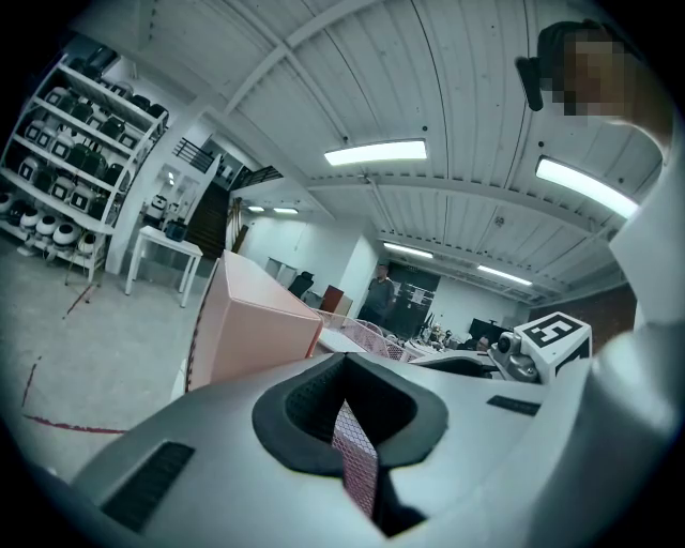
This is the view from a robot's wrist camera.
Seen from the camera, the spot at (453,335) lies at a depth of 3.9 metres.
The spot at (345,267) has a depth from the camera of 3.6 metres.
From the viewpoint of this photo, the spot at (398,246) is 3.6 metres away.
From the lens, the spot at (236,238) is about 4.1 metres away.
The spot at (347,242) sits 3.7 metres from the camera.
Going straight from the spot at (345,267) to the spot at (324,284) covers 0.6 metres.
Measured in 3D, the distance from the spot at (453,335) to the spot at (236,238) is 6.7 metres.
